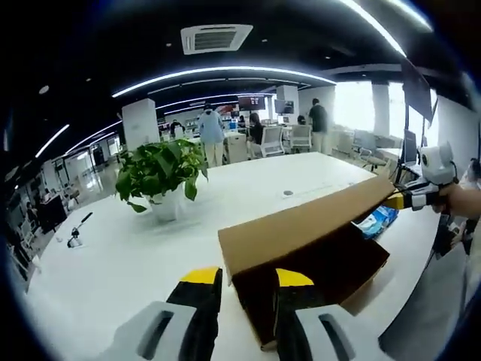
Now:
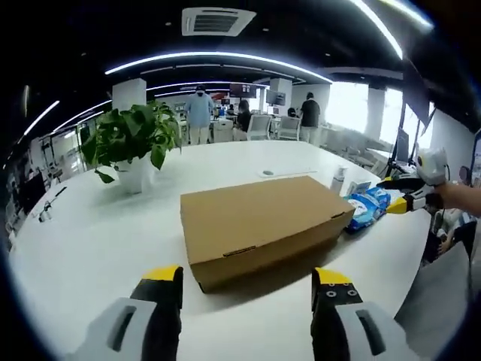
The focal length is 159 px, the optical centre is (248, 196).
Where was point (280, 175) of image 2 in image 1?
[299, 194]
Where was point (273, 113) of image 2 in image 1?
[284, 122]
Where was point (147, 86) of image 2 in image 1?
[156, 105]
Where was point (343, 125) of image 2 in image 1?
[351, 125]
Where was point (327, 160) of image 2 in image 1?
[339, 171]
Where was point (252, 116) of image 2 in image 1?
[264, 128]
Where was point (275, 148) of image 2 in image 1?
[291, 164]
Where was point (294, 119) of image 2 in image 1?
[304, 126]
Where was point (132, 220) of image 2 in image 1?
[173, 247]
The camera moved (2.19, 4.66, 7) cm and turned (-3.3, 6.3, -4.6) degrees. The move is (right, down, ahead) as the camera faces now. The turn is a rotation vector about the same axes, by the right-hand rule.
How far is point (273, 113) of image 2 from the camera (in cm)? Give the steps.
Match in image 1: (284, 122)
Lens distortion: too large to triangulate
Depth ≈ 342.9 cm
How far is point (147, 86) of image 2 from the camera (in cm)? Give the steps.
Match in image 1: (156, 105)
Lens distortion: too large to triangulate
Depth ≈ 392.8 cm
